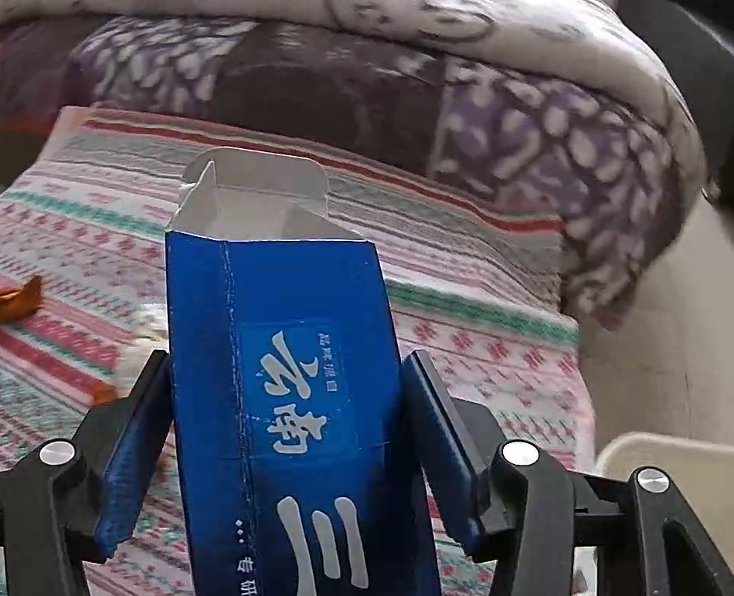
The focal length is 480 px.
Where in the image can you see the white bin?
[702,489]

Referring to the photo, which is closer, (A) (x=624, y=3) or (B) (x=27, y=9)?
(B) (x=27, y=9)

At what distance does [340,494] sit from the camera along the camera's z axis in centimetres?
9.6

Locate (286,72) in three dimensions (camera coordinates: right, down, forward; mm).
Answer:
(-84, -248, 479)

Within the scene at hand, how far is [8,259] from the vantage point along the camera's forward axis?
35.0cm

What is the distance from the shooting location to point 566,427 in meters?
0.304

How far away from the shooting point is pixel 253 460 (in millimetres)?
92

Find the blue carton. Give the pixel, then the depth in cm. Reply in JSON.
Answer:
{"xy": [300, 428], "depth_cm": 9.9}

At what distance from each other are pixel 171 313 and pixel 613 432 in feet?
2.168

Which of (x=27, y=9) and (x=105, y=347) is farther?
(x=27, y=9)

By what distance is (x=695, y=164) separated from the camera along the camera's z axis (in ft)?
1.671

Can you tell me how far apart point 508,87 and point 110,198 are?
1.390 ft

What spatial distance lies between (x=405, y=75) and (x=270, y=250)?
0.420 m

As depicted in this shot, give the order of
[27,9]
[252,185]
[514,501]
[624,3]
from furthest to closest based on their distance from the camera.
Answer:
[624,3], [27,9], [252,185], [514,501]

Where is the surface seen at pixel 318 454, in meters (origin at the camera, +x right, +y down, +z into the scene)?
(-0.009, 0.034, 0.098)

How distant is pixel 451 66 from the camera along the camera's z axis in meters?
0.467

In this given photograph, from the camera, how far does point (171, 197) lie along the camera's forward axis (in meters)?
0.415

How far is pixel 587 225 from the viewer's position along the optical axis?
44.5 centimetres

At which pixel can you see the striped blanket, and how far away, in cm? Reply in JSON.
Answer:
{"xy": [447, 296], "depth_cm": 36.1}

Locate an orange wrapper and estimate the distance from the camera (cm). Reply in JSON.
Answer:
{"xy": [15, 296], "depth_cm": 30.8}
